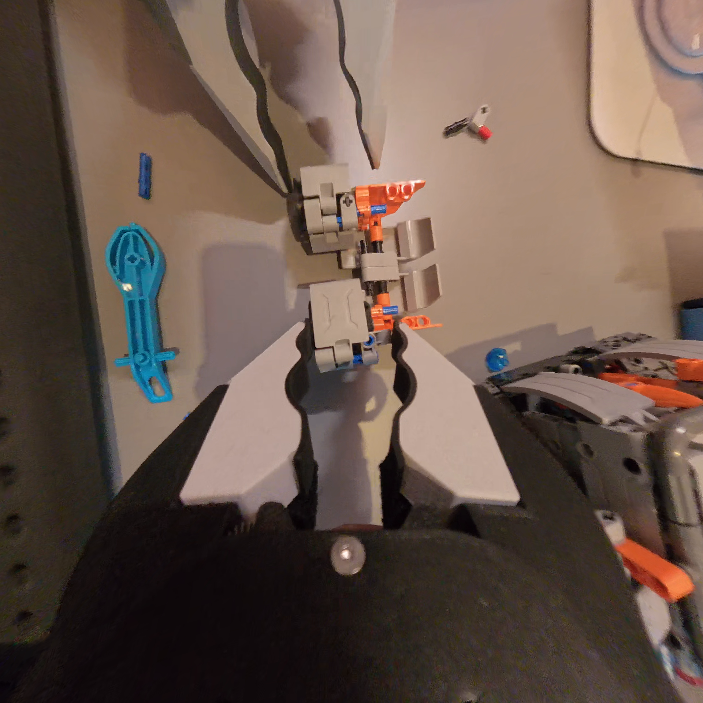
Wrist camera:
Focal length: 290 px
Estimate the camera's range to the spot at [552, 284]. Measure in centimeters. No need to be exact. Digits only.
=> 22
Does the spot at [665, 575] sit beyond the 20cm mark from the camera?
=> nope
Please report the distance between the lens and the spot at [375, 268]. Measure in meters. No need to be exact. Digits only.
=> 0.17
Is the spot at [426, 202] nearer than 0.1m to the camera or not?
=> nope
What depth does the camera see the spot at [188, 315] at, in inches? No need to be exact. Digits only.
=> 7
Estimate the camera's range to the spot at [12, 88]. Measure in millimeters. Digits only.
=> 141
